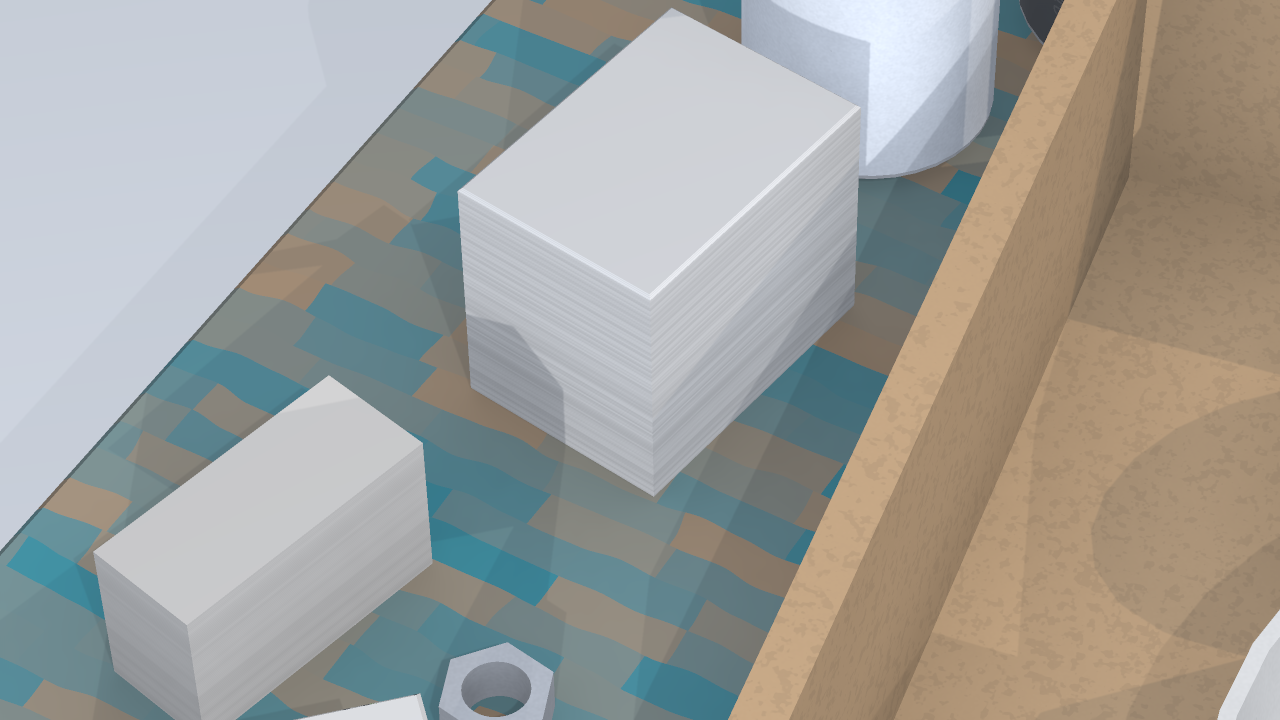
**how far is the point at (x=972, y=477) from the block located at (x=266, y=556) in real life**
approximately 0.13 m

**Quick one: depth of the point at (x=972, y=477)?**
approximately 0.76 m

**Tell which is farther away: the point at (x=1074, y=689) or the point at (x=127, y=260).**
the point at (x=127, y=260)

